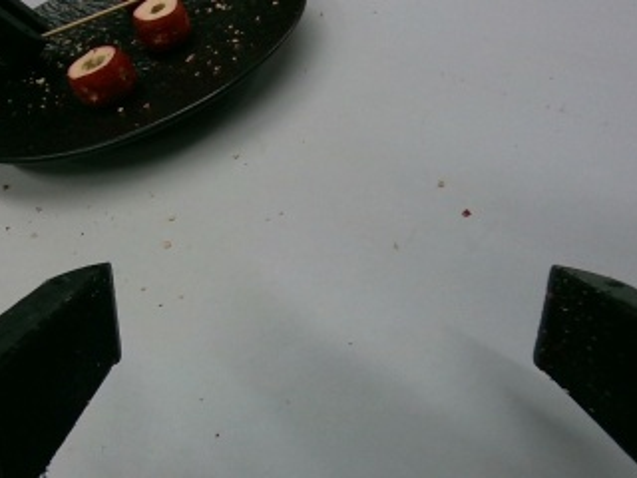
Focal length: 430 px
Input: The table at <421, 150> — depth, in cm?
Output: The camera is 16.9 centimeters from the table at <421, 150>.
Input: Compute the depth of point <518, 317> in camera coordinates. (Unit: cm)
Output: It's roughly 12.4 centimeters from the lens.
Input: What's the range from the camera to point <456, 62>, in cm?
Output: Roughly 20.0 centimeters.
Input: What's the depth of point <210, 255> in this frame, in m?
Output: Roughly 0.153 meters.
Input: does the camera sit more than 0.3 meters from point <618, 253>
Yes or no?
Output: no
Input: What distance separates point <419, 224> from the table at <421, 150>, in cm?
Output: About 3.6 centimeters.
